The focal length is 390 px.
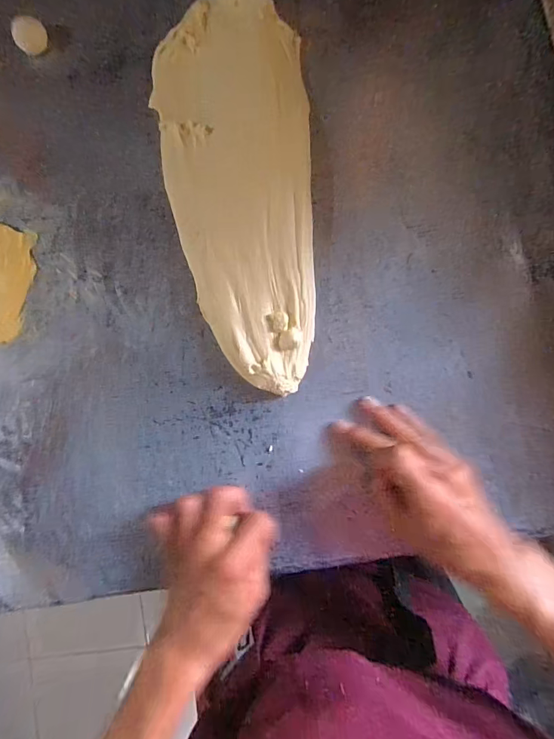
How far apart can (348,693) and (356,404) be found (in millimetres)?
208

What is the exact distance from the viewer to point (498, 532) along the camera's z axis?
332 millimetres

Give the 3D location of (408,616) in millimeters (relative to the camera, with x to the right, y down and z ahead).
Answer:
(121, 232, 414)

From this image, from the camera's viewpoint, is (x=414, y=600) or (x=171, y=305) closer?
(x=171, y=305)

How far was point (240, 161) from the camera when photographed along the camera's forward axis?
0.328 m

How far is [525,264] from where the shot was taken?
1.195ft

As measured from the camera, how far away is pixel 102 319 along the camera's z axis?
35.0 cm

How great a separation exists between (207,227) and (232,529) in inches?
10.19

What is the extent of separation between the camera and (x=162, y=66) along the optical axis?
0.327 meters

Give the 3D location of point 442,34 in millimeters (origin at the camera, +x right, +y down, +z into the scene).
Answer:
(156, -320, 355)

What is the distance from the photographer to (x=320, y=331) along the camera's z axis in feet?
1.173

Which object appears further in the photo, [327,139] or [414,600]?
[414,600]

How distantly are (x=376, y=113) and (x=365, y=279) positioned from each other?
0.163m

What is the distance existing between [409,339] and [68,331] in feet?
1.051

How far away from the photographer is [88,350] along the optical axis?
35.4 centimetres

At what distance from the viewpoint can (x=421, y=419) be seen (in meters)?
0.359

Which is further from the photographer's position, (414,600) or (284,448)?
(414,600)

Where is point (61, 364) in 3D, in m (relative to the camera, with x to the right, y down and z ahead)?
(-0.211, -0.007, 0.354)

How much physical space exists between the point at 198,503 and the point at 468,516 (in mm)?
207

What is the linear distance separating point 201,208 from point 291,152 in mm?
96

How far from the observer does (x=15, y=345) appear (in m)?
0.347
